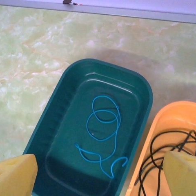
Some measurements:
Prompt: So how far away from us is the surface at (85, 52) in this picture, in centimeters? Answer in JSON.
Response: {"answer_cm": 37.0}

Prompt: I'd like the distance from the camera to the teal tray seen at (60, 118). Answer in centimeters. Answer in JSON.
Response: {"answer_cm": 31.9}

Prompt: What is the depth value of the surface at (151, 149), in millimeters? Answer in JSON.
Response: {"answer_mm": 282}

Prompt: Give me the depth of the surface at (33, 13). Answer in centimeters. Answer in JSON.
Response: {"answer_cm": 43.1}

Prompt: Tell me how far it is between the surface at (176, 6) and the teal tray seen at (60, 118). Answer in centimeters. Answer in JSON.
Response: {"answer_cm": 36.3}

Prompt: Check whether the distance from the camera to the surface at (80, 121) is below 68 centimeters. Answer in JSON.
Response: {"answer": true}

